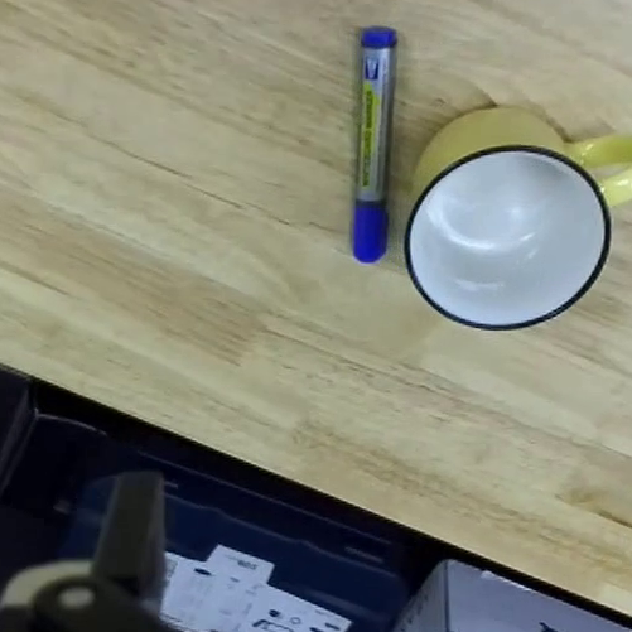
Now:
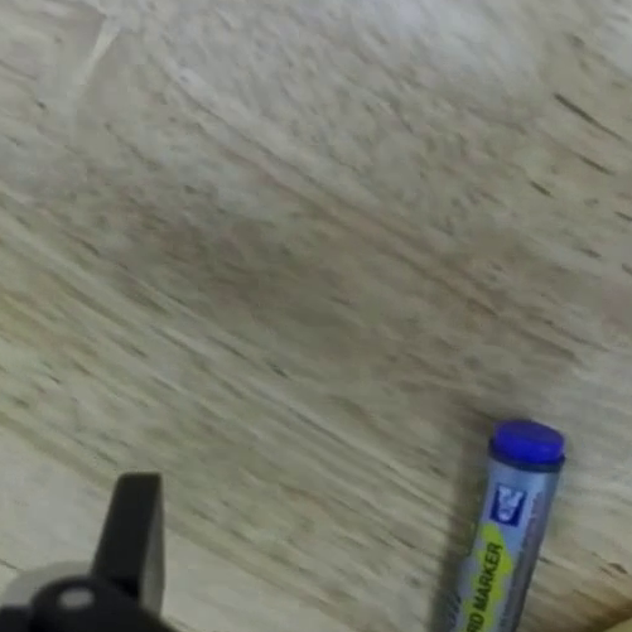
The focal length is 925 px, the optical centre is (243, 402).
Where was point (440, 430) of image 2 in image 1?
[339, 40]
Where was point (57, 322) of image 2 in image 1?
[142, 15]
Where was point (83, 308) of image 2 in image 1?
[154, 5]
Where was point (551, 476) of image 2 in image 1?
[391, 50]
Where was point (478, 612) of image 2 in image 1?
[368, 129]
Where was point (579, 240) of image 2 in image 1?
out of view
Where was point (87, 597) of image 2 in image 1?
on the gripper
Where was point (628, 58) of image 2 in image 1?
out of view
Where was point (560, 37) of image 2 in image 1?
out of view
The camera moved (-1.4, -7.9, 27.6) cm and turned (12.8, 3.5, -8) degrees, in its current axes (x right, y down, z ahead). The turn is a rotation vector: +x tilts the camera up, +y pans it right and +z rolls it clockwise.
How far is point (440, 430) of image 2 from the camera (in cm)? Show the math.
Match in image 1: (339, 40)
Lens distortion: small
Corrected for the turn = (339, 40) rotated by (-12.8, -3.5, 8) degrees = (311, 275)
Shift in y = 275 - 430 = -155 px
Pixels from centre = 275 - 402 = -127 px
Depth = (focal length × move down - pixels from centre × move ahead) / shift = (925 × (-7.9) - (-127) × 27.6) / (-155) = (-7307.5 - (-3505.2)) / (-155) = -3802.3 / (-155) = 24.5 cm
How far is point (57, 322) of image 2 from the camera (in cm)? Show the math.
Match in image 1: (142, 15)
Lens distortion: small
Corrected for the turn = (142, 15) rotated by (-12.8, -3.5, 8) degrees = (131, 225)
Shift in y = 225 - 322 = -97 px
Pixels from centre = 225 - 402 = -177 px
Depth = (focal length × move down - pixels from centre × move ahead) / shift = (925 × (-7.9) - (-177) × 27.6) / (-97) = (-7307.5 - (-4885.2)) / (-97) = -2422.3 / (-97) = 25.0 cm
